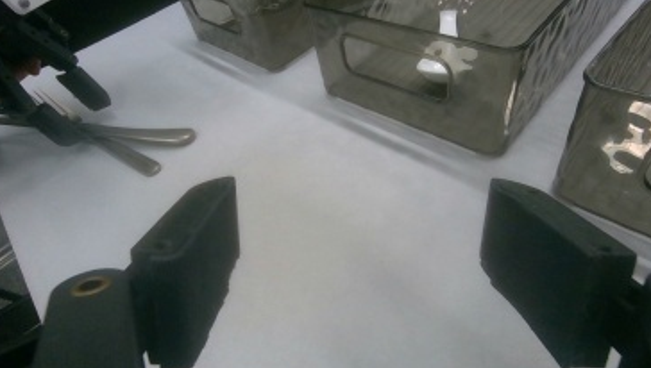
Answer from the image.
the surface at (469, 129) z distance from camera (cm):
23.5
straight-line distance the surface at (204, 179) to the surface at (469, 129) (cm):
18.2
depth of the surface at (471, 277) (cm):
19.5
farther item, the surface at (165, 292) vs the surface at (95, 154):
surface at (95, 154)
